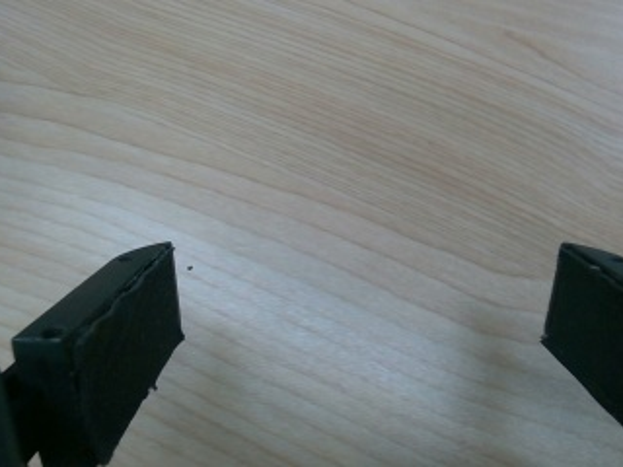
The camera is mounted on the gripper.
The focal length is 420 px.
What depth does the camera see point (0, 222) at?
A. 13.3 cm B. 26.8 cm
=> A
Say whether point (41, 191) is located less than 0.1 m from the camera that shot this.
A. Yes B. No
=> B
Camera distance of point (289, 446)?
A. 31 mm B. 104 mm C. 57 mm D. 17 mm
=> B
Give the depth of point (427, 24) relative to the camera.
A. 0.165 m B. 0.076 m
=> A
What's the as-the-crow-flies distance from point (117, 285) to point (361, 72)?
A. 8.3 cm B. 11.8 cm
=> B
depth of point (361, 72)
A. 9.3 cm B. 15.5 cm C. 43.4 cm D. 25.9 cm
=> B
